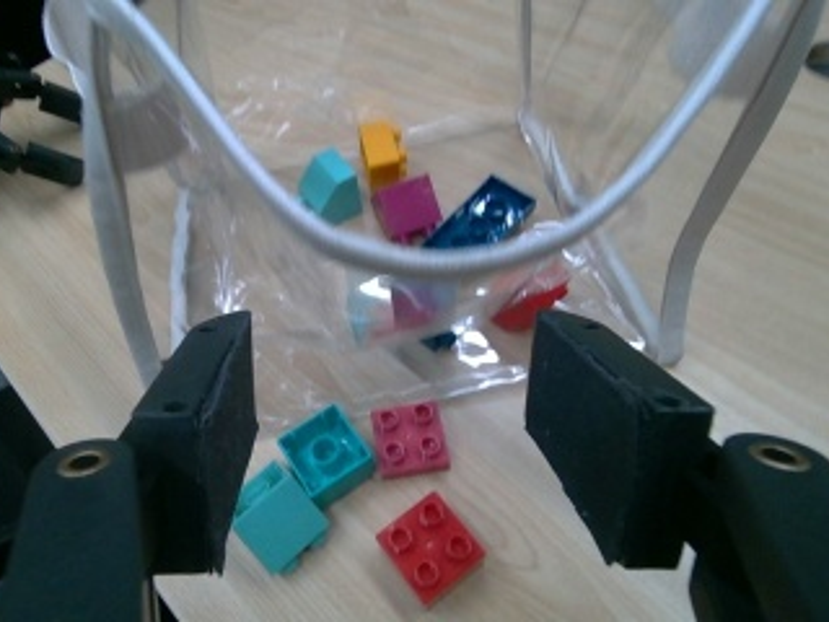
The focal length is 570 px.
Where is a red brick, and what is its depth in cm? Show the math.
Position in the image: (431, 545)
Opposite edges: (400, 572), (461, 524)
Apparent size = sqrt((461 - 400)^2 + (572 - 524)^2) = 78 px
Actual size ≈ 3.0 cm
Distance from the camera = focal length * actual size / apparent size = 570 * 3.0 / 78 = 21.9 cm
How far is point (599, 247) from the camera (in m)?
0.31
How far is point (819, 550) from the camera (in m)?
0.05
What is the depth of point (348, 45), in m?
0.47
